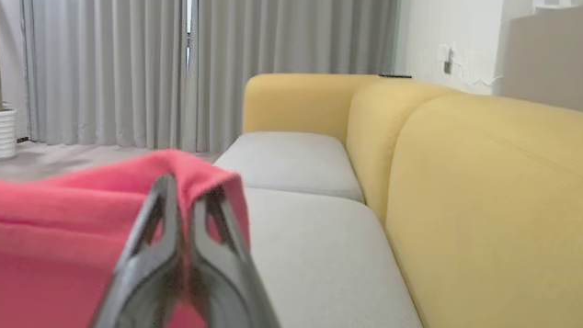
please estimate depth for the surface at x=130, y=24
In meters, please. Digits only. 3.38
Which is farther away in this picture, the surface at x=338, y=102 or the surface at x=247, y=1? surface at x=247, y=1
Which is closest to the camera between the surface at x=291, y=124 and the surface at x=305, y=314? surface at x=305, y=314
